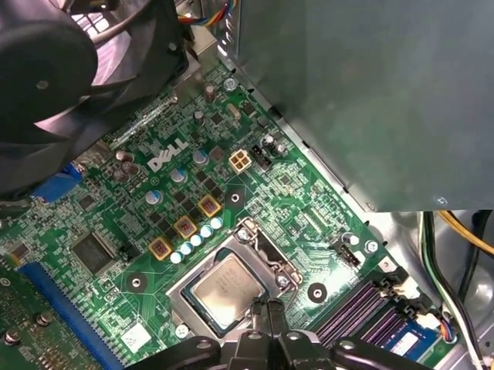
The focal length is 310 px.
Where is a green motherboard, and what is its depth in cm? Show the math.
Position in the image: (103, 240)
Opposite edges: (97, 332), (302, 153)
Apparent span = sqrt((302 - 97)^2 + (332 - 153)^2) = 272 px
True span: about 15.9 cm
Depth = focal length * true span / apparent span = 310 * 15.9 / 272 = 18.1 cm
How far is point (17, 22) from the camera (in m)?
0.07
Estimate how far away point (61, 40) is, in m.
0.08
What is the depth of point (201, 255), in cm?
17.9
